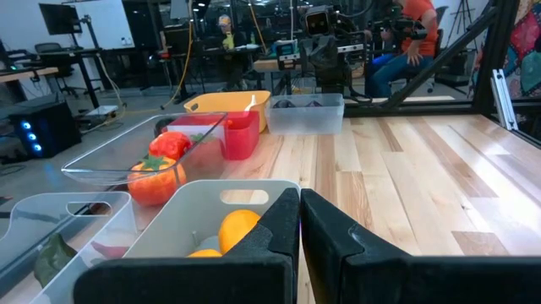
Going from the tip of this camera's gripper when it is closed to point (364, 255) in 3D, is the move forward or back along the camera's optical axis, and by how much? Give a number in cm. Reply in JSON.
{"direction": "back", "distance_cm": 5.2}

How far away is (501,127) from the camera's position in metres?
0.586

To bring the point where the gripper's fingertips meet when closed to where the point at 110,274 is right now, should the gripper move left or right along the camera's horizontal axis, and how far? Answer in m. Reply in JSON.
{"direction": "left", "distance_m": 0.032}

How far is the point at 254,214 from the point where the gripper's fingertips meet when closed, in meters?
0.191

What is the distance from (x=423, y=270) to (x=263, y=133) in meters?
0.644

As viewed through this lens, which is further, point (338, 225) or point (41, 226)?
point (41, 226)

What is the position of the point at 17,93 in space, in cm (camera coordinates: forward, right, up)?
(308.7, -291.1, 70.1)

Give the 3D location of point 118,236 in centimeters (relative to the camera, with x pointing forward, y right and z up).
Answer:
(28.1, -15.9, -8.5)

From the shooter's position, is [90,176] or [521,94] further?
[521,94]

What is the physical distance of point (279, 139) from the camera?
0.632 m

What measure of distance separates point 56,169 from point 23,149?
705 millimetres

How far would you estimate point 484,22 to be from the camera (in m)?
0.588

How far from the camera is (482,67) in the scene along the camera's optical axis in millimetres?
641

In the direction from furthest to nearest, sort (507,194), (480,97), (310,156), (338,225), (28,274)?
(480,97) > (310,156) > (507,194) > (28,274) > (338,225)

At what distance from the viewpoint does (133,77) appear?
4.228 metres

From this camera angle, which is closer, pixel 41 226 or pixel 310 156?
pixel 41 226

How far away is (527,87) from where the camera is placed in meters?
2.517

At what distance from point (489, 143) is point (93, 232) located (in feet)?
2.303

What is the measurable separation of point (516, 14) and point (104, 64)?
15.659 feet

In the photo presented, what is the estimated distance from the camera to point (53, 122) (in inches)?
116.08

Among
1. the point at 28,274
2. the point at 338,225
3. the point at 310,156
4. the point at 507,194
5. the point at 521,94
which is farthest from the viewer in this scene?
the point at 521,94

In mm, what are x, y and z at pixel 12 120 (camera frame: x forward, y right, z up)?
(2729, -2625, 348)

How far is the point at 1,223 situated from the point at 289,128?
90.92 inches

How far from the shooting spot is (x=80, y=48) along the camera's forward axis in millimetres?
3664

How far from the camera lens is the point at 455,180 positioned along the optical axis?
0.421 metres

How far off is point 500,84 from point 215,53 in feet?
10.907

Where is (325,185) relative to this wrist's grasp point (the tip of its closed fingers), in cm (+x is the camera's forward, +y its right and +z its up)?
(33.4, 7.4, -3.0)
